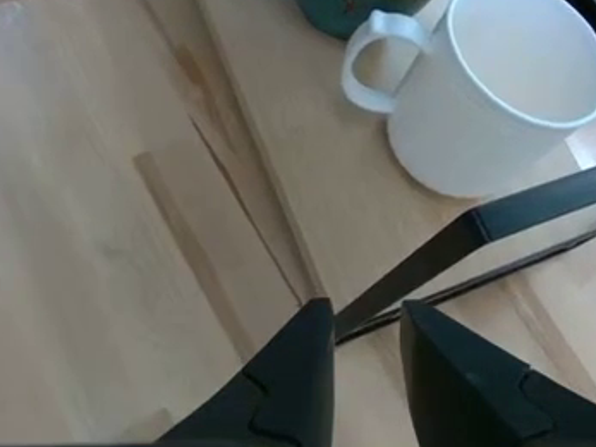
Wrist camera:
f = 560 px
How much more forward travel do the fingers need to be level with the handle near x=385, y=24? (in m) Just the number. 0.174
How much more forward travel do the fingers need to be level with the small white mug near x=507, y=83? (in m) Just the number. 0.215
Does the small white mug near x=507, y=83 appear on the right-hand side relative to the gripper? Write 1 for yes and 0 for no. 1
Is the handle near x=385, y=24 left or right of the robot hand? right
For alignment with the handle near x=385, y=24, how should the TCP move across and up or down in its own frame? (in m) right: 0.015 and up: 0.054
